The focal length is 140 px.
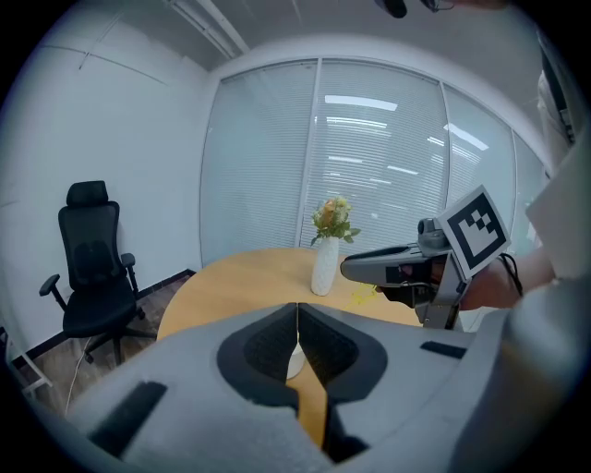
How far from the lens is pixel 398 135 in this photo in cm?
74.4

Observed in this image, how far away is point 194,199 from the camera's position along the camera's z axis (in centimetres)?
132.6

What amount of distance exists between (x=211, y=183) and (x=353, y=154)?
4.210 ft

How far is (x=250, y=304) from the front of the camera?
364mm

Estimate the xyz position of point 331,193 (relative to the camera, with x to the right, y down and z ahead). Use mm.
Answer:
(254, -304, 966)

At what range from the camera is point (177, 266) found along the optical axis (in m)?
1.325

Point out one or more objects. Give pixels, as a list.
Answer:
- cup (294, 361)

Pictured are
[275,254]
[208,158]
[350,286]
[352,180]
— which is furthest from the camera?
[208,158]

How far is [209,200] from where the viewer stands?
1.259 meters

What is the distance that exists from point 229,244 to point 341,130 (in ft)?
4.511

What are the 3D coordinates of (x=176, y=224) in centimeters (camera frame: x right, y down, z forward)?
(-127.7, -12.5, 123.0)

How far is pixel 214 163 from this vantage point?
1.161m

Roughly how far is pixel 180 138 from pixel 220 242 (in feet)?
3.926

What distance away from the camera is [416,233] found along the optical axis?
0.848 meters

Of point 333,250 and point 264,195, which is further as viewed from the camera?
point 264,195

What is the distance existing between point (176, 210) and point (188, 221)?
18.8cm

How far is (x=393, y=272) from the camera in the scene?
13.2 centimetres

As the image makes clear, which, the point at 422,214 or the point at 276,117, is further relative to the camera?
the point at 276,117
